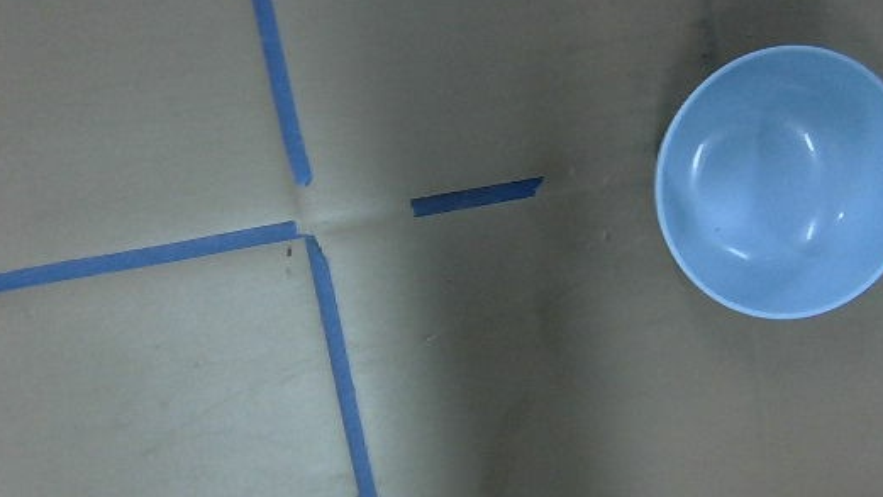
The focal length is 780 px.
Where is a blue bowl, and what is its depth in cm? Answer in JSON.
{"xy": [787, 185], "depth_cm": 43.2}
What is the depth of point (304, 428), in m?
0.44
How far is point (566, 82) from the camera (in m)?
0.42
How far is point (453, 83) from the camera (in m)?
0.42
